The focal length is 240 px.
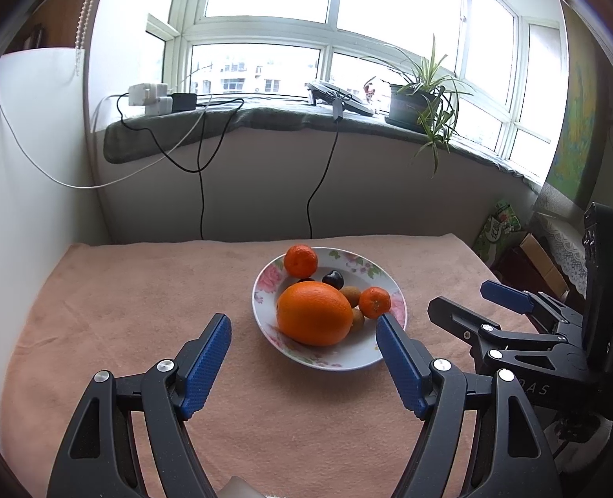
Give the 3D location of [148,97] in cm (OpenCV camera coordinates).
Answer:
(-30.9, -30.0, 32.7)

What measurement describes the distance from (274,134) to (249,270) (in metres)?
0.267

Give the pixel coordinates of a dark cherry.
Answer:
(333,279)

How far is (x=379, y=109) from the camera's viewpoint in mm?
1058

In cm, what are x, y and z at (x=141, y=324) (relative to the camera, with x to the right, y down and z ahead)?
(-19.7, 9.0, 22.9)

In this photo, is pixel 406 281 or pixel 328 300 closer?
pixel 328 300

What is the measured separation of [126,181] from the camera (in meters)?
0.395

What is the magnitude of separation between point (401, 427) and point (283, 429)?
11.2 cm

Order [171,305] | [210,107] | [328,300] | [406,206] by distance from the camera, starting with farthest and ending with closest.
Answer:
[406,206], [210,107], [171,305], [328,300]

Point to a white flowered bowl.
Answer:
(365, 350)

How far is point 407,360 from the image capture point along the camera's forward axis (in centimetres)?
7.7

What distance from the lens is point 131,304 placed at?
246 millimetres

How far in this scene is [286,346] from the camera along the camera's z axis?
0.215 metres

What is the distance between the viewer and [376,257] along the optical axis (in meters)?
0.389

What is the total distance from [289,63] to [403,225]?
986mm

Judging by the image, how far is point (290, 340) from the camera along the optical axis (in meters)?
0.229

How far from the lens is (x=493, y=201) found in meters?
0.667

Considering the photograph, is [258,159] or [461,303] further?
[258,159]

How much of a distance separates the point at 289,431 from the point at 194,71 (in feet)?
4.424
